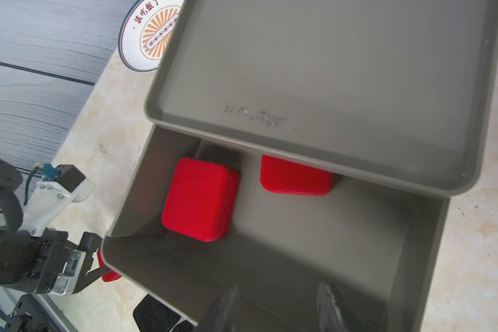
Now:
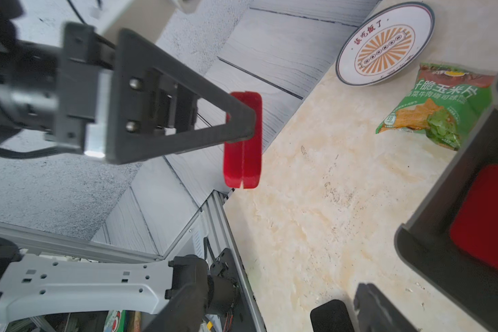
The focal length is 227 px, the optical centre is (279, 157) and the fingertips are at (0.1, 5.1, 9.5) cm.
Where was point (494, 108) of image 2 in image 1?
[157, 121]
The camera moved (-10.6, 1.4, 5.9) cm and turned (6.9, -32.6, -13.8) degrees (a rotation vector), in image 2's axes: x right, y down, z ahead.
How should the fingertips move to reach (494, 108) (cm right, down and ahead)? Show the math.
Same point in image 1: (157, 121)
Lens distortion: small
Without the rotation = (157, 121) rotated by (-6.9, 32.6, 13.8) degrees = (303, 142)
Disparity in x = 303 - 494 = -191 px
Pixels from centre = 303 - 279 = 24 px
Depth = (focal length * move right - pixels from centre * move ahead) / disparity = (227 * (-10.6) - 24 * 5.9) / (-191) = (-2406.2 - 141.6) / (-191) = -2547.8 / (-191) = 13.3 cm
Right of the camera = (x - centre x) * depth / focal length = (494 - 279) * 13.3 / 227 = 12.6 cm
Down from the camera = (y - centre y) * depth / focal length = (108 - 157) * 13.3 / 227 = -2.9 cm
Offset = (right, down, depth) - fingertips = (12.6, -2.9, 13.3) - (0.1, 5.1, 9.5) = (12.5, -8.0, 3.8) cm
Between the fingers? no
